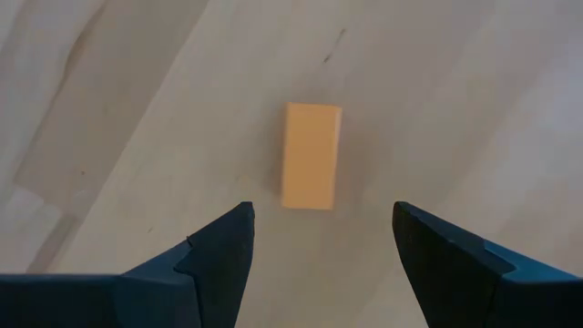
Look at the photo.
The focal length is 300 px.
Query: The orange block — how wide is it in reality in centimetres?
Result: About 3.2cm
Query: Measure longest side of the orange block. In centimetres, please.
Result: About 6.2cm
